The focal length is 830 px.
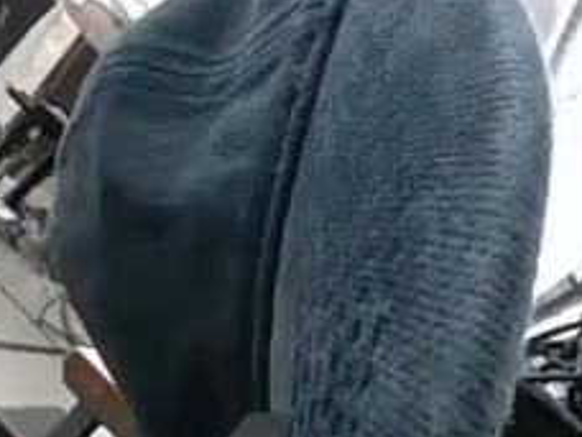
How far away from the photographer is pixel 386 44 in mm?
92

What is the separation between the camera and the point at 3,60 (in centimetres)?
480.9

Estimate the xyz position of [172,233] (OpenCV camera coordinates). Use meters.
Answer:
(-0.017, 0.002, 0.117)

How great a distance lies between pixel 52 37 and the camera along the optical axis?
15.901ft

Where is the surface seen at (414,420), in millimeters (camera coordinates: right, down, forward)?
(11, 17, 70)

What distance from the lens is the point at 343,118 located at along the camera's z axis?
0.095m

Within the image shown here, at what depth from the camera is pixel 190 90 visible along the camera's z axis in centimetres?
12.2

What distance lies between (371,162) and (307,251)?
0.013 metres

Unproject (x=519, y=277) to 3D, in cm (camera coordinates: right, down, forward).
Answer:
(1.9, 0.5, 7.0)

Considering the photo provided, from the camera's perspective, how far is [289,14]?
111mm

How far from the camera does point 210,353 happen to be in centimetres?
11.4

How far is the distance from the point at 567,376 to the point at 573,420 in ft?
0.102

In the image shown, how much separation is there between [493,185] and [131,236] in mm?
64

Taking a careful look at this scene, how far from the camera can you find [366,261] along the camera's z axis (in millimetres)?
82

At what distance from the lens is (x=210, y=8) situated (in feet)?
0.412

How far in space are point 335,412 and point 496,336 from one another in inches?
0.75
